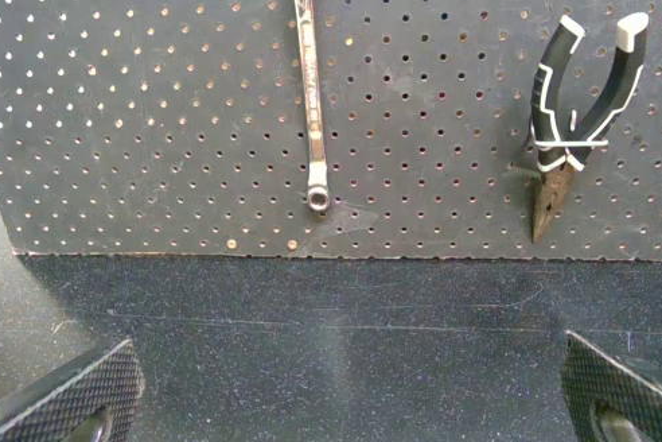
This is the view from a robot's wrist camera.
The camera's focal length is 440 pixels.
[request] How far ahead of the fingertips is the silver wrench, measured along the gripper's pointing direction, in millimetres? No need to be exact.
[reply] 241
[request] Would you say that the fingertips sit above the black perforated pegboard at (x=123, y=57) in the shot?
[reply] no
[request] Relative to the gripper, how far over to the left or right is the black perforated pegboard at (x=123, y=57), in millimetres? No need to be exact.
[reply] left 178
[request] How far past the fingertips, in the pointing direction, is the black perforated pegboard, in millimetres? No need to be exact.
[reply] 255
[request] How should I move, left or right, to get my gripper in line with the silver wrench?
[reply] left
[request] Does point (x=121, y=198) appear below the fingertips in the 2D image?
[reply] no
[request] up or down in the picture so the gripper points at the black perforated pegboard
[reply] up
